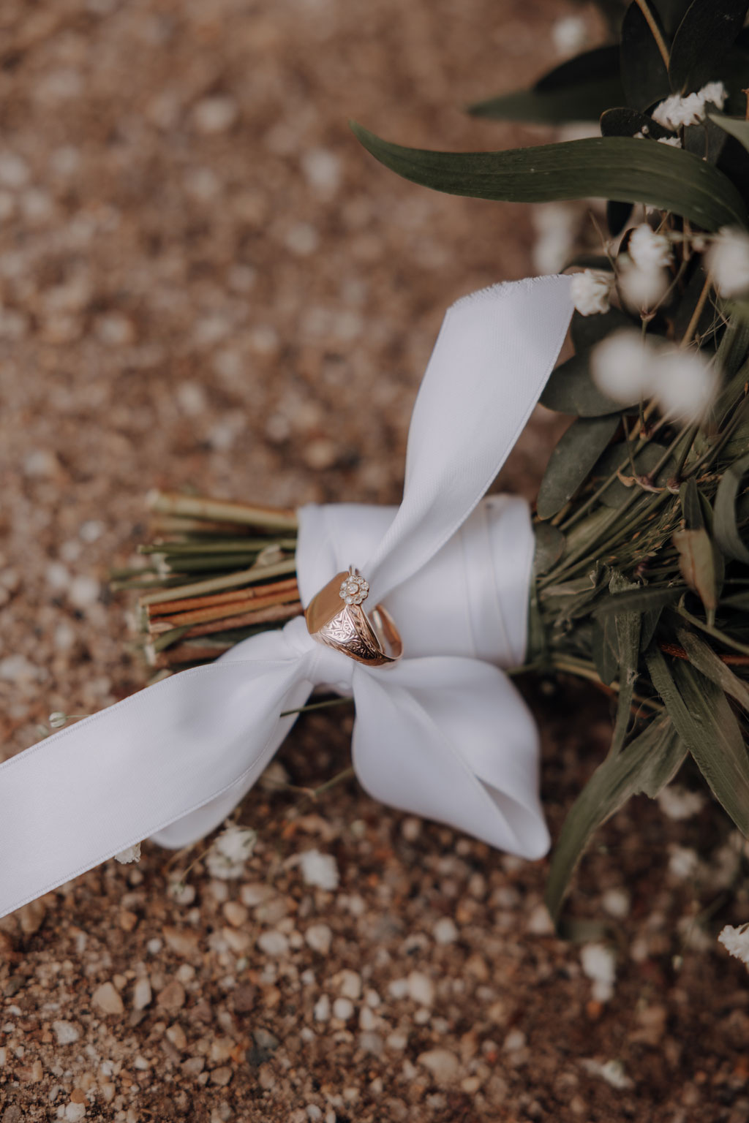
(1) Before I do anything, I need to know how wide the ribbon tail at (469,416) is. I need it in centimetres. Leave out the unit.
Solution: 2.3
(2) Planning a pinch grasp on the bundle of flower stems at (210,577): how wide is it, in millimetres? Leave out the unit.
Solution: 41
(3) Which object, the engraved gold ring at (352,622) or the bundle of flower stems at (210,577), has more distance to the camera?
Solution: bundle of flower stems
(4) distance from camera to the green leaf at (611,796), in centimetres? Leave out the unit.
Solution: 21.8
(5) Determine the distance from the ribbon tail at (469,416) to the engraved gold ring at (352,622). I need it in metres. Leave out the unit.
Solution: 0.050
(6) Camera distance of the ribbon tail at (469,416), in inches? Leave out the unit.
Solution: 8.7
